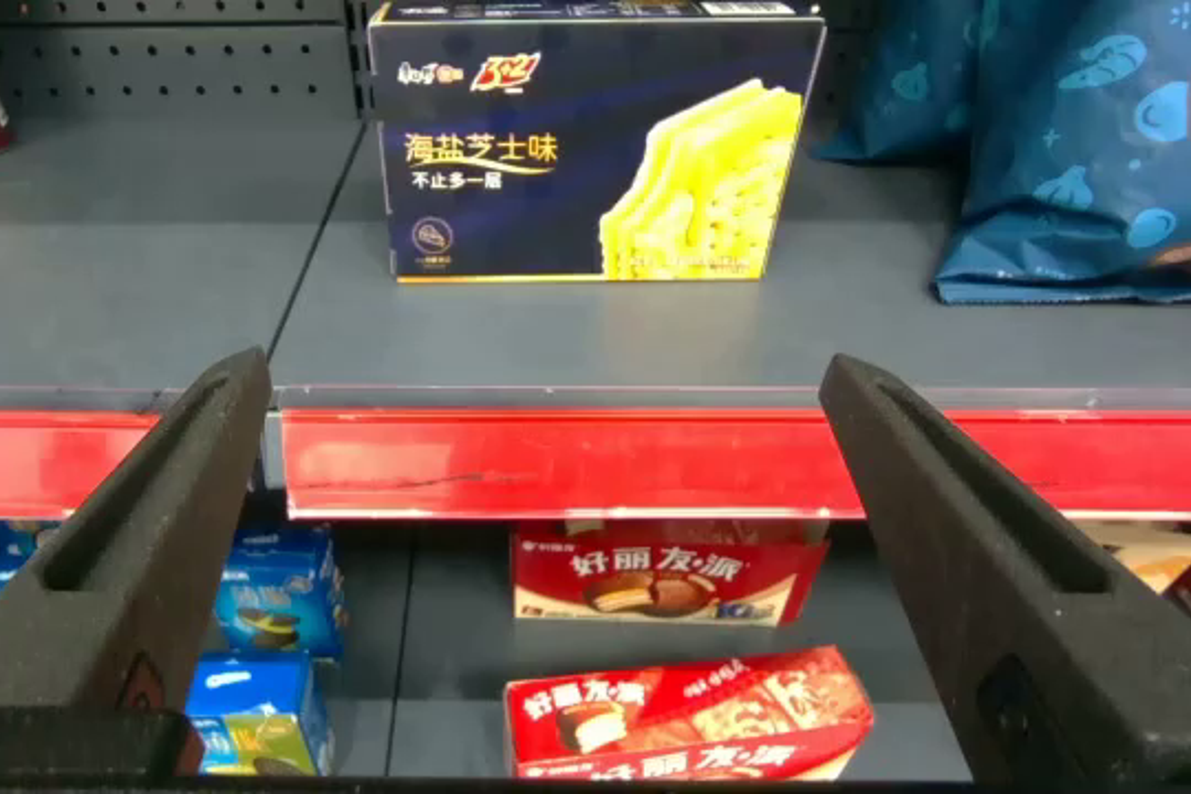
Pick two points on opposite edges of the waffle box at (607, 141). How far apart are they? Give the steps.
Real span ≈ 16.3 cm
Opposite edges: (380, 141), (795, 141)
Apparent span = 795 − 380 = 415 px
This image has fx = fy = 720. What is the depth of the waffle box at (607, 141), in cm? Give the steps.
Distance = focal length × real span ÷ apparent span = 720 × 16.3 ÷ 415 = 28.3 cm
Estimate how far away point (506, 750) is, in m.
0.547
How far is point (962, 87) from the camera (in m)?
0.374
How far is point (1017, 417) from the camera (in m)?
0.259
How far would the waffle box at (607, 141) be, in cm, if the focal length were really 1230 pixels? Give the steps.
Distance = focal length × real span ÷ apparent span = 1230 × 16.3 ÷ 415 = 48.3 cm
